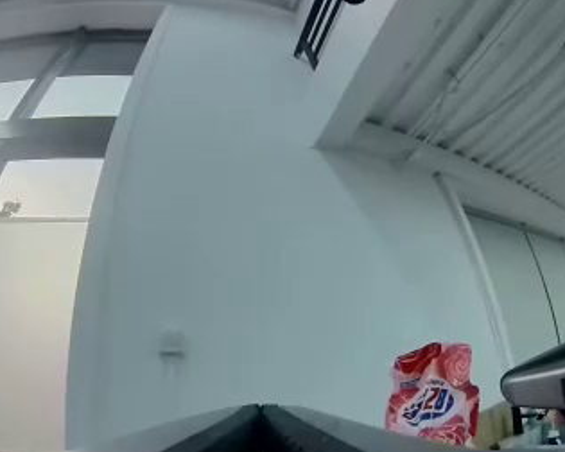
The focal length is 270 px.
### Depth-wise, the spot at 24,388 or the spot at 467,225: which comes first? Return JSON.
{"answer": "spot at 24,388"}

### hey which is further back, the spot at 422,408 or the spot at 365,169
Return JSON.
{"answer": "spot at 365,169"}

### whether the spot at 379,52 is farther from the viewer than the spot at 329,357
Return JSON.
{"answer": true}

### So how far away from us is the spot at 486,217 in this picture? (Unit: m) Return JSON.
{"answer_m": 2.62}

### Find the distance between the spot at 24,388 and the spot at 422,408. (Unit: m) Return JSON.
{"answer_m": 1.53}

